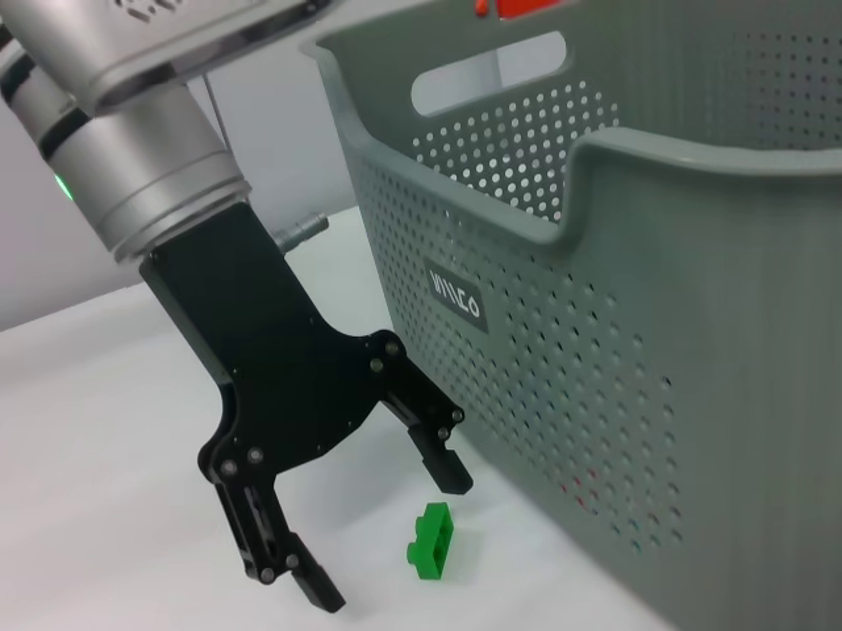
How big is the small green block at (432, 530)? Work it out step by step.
True span ≈ 3.3 cm
Edges: (421, 577), (439, 503)
Span in pixels = sqrt((439 - 421)^2 + (577 - 503)^2) = 76 px
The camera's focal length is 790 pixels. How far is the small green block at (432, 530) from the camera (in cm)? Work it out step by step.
Depth = focal length * true span / span in pixels = 790 * 3.3 / 76 = 34.3 cm
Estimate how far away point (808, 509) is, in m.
0.210
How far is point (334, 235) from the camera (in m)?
0.690
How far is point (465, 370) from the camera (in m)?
0.364
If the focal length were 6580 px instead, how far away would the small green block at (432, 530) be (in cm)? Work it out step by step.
Depth = focal length * true span / span in pixels = 6580 * 3.3 / 76 = 285.7 cm
